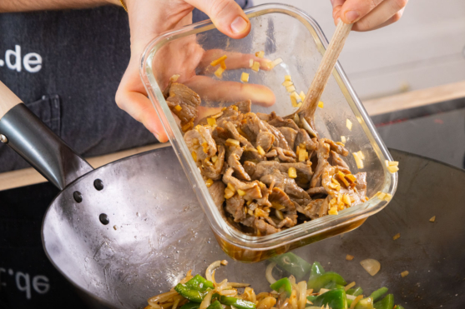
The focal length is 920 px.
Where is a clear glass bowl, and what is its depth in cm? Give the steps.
Location: (300, 68)
Edges: (195, 23), (356, 226)
Apparent span = √((356 - 195)² + (226 - 23)²) = 259 px
Physical span ≈ 17.9 cm
Distance from the camera = focal length × physical span / apparent span = 920 × 17.9 / 259 = 63.6 cm
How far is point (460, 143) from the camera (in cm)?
86.9
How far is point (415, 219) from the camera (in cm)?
67.6
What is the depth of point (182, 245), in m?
0.683
